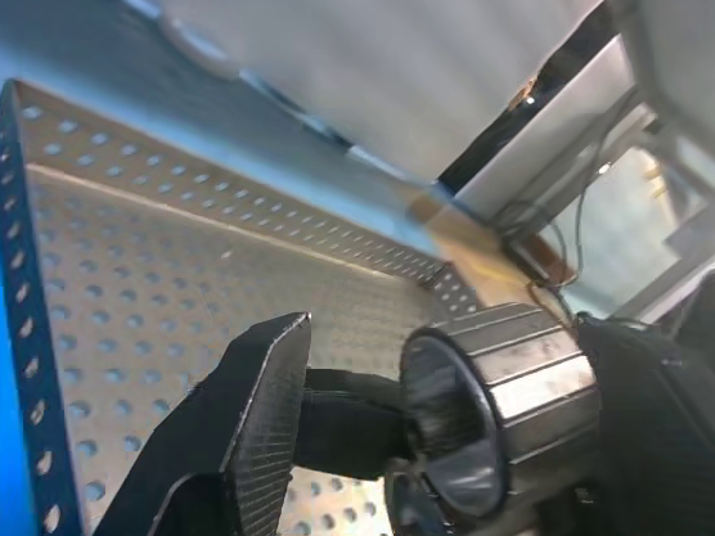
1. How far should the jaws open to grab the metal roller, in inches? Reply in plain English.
I'd say 1.5 inches.
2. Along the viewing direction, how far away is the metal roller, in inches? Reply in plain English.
Close to 3.4 inches.
